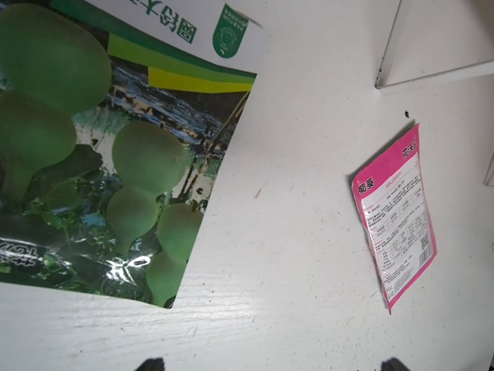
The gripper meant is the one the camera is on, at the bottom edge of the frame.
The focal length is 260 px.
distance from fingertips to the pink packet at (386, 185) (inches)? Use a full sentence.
The separation between the fingertips and the pink packet measures 8.7 inches.
